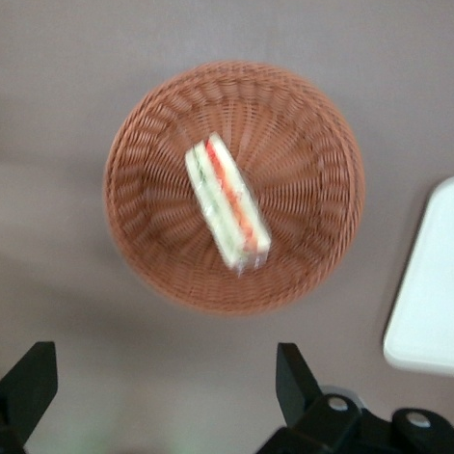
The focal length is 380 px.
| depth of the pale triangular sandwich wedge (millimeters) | 381 |
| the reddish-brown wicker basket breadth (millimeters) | 287 |
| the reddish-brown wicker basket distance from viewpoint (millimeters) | 433 |
